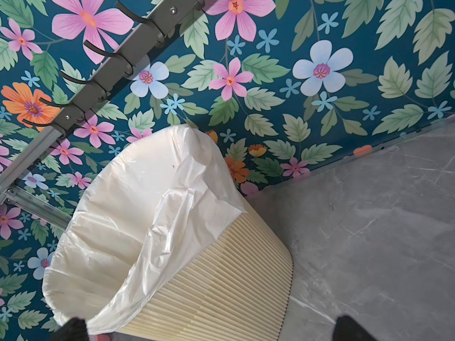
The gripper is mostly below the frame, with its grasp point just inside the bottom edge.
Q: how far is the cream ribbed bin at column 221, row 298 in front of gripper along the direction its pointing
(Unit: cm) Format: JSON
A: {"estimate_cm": 16.8}
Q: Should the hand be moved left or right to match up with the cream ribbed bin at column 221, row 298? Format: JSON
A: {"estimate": "right"}
